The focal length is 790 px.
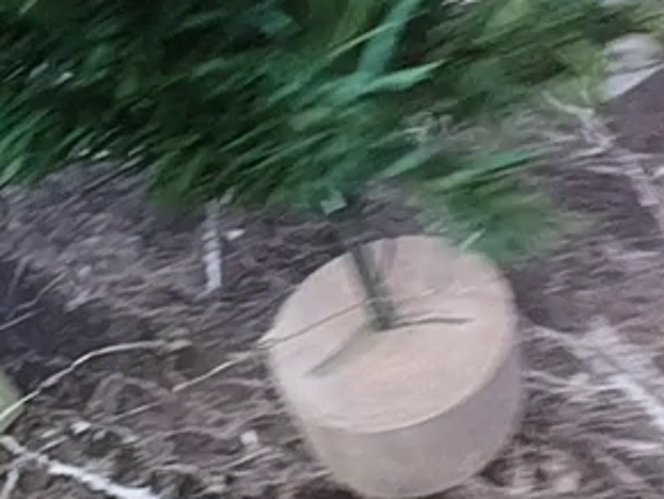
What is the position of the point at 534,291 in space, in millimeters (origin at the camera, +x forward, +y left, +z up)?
(349, -92, -18)

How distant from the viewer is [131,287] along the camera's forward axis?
17.13 inches

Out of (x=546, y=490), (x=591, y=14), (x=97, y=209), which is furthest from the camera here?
(x=97, y=209)

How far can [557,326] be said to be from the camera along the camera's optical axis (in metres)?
0.333

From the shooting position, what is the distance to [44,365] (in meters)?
0.409

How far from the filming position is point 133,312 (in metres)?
0.420

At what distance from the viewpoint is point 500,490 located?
28.6 cm

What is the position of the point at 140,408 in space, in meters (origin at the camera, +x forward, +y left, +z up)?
(0.366, 0.091, -0.077)

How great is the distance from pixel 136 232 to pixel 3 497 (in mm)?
188

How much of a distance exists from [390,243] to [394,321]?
4.1 cm

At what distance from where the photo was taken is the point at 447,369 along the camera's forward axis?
0.274 m

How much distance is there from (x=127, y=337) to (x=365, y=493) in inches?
6.68

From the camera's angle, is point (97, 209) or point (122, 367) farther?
point (97, 209)

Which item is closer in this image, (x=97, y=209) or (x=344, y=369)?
(x=344, y=369)

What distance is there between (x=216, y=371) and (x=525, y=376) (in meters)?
0.146

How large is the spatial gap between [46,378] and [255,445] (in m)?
0.138

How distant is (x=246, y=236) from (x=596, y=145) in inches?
7.84

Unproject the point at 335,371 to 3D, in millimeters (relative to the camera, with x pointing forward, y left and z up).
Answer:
(285, -2, -44)

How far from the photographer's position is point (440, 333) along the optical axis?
28.6cm

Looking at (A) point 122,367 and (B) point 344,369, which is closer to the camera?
(B) point 344,369

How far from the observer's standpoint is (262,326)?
0.383m

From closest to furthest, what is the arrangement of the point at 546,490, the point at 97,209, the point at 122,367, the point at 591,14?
1. the point at 591,14
2. the point at 546,490
3. the point at 122,367
4. the point at 97,209

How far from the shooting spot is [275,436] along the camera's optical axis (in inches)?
13.16
